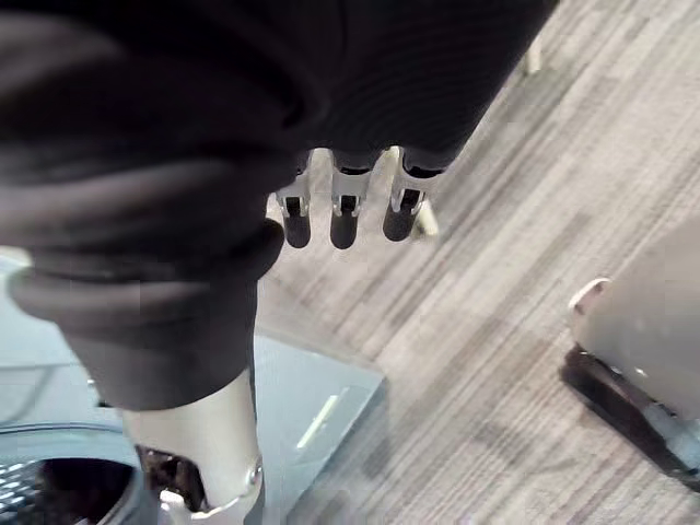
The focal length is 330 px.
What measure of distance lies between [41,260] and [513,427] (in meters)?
0.571

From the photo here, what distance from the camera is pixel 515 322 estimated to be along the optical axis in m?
0.524

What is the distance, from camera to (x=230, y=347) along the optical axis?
0.238ft

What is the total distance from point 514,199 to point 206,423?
0.634 meters

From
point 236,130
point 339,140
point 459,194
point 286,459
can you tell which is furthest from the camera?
point 459,194

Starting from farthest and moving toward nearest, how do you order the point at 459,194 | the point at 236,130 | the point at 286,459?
1. the point at 459,194
2. the point at 286,459
3. the point at 236,130

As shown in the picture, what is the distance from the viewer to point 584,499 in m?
0.422

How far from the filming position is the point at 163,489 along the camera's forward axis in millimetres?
79

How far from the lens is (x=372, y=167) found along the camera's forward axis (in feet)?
0.433

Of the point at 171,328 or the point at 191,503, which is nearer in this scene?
the point at 171,328

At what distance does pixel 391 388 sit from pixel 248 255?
575 mm

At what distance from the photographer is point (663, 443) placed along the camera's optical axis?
1.308ft

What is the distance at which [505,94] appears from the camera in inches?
25.85

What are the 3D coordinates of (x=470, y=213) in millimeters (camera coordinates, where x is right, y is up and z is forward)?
(243, 116, 619)

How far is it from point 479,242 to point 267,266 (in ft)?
1.933

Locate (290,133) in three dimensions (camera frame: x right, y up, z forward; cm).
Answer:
(-0.9, 2.6, 6.1)

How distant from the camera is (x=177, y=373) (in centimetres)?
6.6

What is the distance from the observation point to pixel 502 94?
2.169ft

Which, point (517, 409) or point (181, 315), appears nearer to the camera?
point (181, 315)

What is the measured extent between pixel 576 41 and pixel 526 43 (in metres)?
0.795

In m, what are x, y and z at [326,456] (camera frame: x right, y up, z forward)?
(-0.025, -0.311, 0.566)

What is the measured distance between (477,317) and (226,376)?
1.793 ft

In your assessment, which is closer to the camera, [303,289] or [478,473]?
[478,473]
